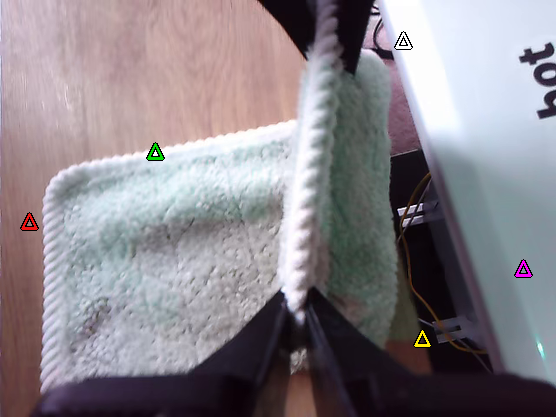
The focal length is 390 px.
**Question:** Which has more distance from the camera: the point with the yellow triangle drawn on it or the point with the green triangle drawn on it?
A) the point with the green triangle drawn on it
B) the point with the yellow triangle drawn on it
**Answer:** A

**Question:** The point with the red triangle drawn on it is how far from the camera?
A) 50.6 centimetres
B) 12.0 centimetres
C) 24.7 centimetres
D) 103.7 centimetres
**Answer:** C

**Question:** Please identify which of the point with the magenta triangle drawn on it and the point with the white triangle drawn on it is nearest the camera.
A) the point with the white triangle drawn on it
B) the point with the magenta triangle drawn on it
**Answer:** B

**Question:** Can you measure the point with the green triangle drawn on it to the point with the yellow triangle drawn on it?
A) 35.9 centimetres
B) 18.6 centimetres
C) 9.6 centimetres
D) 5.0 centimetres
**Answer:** B

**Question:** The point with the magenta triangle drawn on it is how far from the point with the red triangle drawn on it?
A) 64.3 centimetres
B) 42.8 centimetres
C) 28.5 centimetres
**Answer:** C

